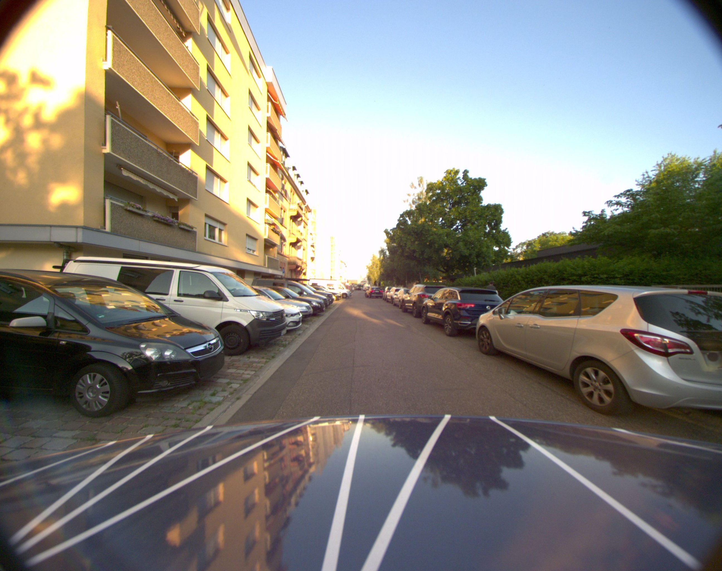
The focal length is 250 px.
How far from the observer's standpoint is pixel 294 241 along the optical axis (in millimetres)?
31341

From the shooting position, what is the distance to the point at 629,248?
1032cm

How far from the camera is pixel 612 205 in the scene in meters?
10.8

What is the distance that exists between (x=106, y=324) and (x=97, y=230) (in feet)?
21.1

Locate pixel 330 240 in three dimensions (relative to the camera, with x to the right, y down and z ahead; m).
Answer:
(-7.66, -11.48, 60.97)

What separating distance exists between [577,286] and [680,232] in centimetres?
484

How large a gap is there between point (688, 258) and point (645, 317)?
1182 centimetres

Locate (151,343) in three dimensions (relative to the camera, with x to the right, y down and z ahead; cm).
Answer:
(-281, 73, 336)

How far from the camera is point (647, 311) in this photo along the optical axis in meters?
2.91

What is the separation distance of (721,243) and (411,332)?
41.2 ft

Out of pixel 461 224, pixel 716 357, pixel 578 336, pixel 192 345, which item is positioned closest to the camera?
pixel 716 357

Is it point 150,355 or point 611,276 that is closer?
point 150,355

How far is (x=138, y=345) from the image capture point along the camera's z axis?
3.27 m

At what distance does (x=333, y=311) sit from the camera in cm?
1700

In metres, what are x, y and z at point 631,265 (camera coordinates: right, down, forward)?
(9.36, -0.80, 8.82)

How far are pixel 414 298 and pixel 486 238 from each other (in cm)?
1448

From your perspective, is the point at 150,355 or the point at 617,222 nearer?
the point at 150,355

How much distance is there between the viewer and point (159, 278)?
5.48 metres

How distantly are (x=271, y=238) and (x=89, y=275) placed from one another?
18819 mm

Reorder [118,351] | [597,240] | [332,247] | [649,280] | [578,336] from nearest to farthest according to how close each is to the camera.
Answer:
1. [118,351]
2. [578,336]
3. [649,280]
4. [597,240]
5. [332,247]

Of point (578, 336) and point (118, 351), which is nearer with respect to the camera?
point (118, 351)

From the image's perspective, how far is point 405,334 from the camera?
8791mm

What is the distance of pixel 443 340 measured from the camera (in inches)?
308
